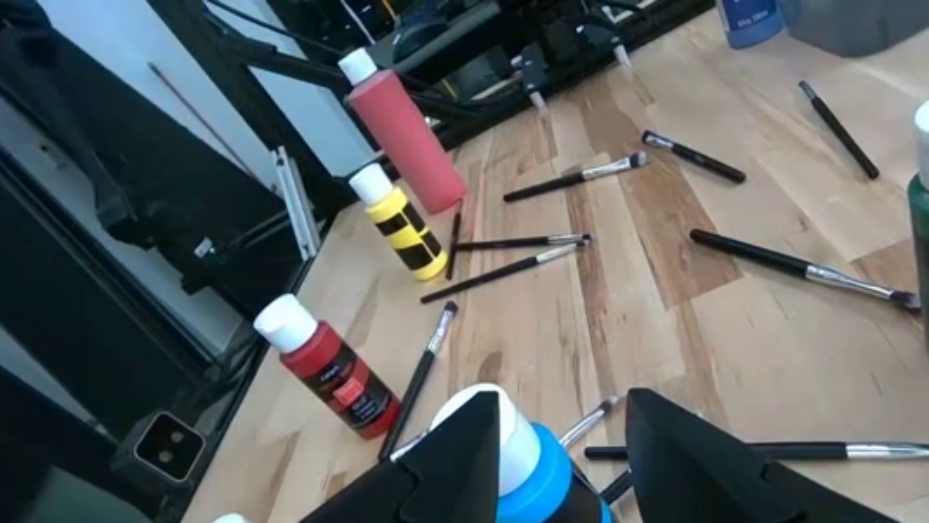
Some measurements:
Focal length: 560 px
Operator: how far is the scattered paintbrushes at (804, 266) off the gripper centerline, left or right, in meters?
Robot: Close to 0.128 meters right.
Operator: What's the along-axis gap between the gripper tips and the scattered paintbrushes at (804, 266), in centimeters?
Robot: 16.7 centimeters from the fingertips.
